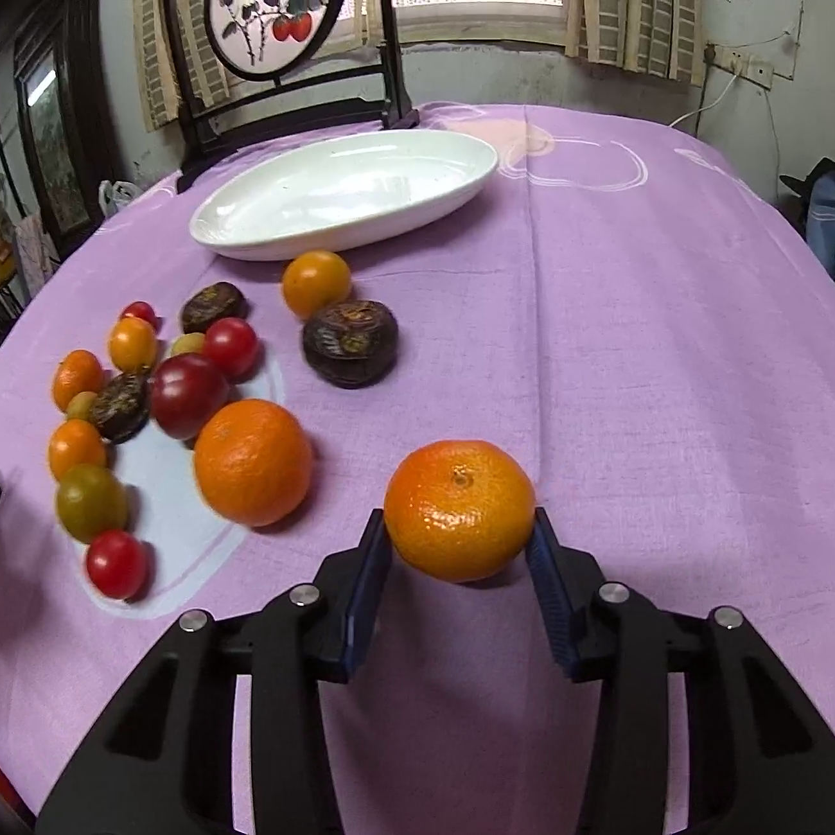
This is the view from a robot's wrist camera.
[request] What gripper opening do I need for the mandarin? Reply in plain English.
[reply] Measured across, the mandarin comes to 4.1 cm.
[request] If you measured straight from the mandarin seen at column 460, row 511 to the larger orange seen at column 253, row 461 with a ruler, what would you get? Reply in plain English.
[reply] The mandarin and the larger orange sit about 6.7 cm from each other.
